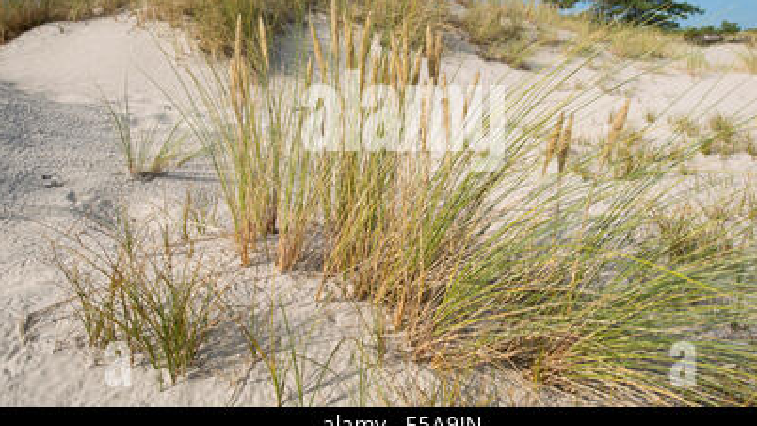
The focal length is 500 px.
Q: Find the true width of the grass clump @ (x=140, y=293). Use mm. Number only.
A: 420
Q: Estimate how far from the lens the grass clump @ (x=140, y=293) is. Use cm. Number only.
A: 121.8
